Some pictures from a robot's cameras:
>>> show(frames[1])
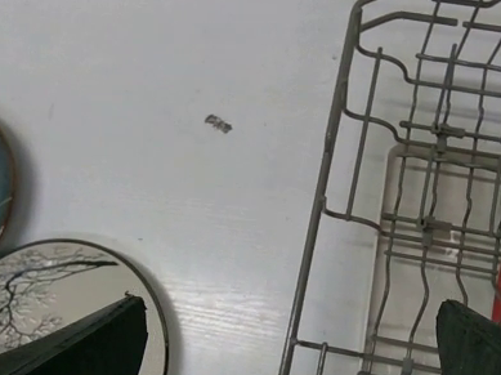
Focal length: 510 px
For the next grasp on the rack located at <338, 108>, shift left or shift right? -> right
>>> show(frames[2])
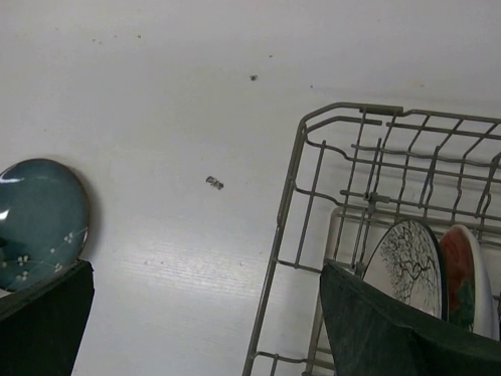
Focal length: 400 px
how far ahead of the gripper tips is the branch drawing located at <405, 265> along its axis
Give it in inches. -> 4.6
